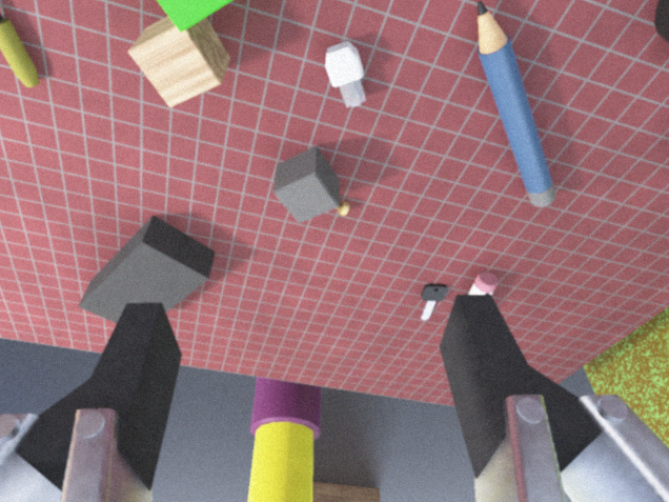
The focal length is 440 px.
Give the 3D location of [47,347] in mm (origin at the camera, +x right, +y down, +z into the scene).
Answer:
(-1235, 417, 1880)

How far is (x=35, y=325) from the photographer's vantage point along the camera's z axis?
42.8 centimetres

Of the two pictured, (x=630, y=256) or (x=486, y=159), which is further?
(x=630, y=256)

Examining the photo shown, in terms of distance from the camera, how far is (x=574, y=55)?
0.800 ft

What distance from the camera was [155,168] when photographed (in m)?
0.295

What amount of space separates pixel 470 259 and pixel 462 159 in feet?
0.328

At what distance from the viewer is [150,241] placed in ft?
1.020

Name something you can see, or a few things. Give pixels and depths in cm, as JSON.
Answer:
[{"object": "cube", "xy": [181, 59], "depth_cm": 21.0}, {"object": "block", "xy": [307, 185], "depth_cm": 26.8}, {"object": "marker", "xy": [513, 108], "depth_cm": 24.9}, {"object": "plug", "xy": [346, 73], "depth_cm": 23.6}, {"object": "bolt", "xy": [343, 207], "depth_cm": 31.1}, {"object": "key", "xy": [432, 297], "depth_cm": 39.2}]

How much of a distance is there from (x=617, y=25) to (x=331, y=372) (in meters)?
0.392

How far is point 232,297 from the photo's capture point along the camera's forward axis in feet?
1.301

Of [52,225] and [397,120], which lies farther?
[52,225]

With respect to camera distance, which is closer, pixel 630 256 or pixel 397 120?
pixel 397 120

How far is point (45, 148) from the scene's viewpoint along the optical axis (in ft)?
0.927

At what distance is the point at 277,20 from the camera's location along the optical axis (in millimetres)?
228

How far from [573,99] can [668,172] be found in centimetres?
9.7

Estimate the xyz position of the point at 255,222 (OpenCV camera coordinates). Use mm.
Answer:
(-60, -21, 331)

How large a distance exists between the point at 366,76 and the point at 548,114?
113 millimetres

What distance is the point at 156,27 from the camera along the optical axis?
217mm
